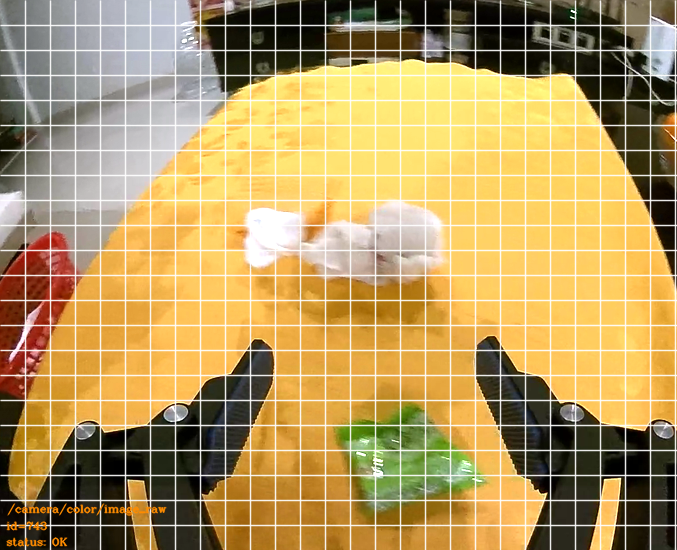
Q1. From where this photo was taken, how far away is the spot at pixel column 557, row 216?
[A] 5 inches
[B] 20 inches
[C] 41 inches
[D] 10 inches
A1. D

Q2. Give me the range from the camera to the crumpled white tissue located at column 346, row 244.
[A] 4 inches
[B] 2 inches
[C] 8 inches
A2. C

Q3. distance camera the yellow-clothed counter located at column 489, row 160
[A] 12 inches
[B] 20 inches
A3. A

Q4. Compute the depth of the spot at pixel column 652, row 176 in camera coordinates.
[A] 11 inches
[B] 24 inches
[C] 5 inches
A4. A

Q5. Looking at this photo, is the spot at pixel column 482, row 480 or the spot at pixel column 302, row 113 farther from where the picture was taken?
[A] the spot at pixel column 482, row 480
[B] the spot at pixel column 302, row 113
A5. B

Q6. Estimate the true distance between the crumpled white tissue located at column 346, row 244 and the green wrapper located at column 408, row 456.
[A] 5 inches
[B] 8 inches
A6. A

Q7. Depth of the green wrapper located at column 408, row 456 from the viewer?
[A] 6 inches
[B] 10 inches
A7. A

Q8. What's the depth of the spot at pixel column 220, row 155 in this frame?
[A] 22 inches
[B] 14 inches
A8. B

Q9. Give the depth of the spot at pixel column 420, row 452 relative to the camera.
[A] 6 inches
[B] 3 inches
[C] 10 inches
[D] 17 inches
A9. A

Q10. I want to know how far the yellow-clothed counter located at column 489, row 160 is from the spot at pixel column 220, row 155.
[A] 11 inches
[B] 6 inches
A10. A

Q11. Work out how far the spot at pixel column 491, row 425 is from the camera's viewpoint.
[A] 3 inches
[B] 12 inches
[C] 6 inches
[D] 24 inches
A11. C

